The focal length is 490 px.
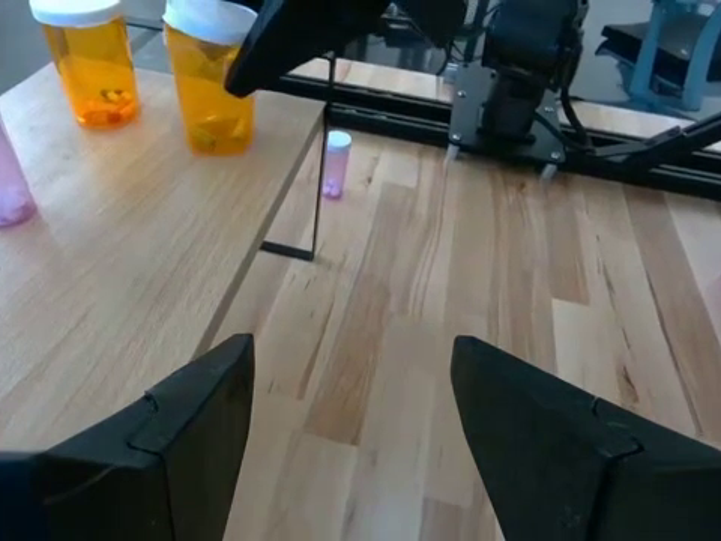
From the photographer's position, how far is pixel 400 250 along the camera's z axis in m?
0.446

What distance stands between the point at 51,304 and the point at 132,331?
0.037 metres

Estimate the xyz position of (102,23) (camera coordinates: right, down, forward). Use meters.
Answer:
(-0.130, -0.125, 0.234)

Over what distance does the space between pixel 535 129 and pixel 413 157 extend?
0.142 m

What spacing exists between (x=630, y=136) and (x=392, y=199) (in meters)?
0.298

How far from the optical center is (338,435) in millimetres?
318

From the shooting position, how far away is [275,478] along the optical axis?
29.3cm

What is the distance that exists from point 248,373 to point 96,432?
36mm

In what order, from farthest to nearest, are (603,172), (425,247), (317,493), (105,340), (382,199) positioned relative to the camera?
(603,172) → (382,199) → (425,247) → (317,493) → (105,340)

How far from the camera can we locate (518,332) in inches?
15.59

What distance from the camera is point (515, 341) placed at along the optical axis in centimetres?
39.0

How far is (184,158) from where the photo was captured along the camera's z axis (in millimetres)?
261

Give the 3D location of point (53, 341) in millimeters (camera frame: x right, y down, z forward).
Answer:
(-116, 27, 174)

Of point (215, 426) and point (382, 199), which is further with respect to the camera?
point (382, 199)

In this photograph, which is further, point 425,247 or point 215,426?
point 425,247

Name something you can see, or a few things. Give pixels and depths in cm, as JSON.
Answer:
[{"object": "shelf", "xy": [135, 211], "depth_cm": 22.8}, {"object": "orange bottle", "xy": [93, 68], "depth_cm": 24.9}]

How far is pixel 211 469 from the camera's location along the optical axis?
0.235ft

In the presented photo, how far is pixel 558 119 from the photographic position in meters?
0.563
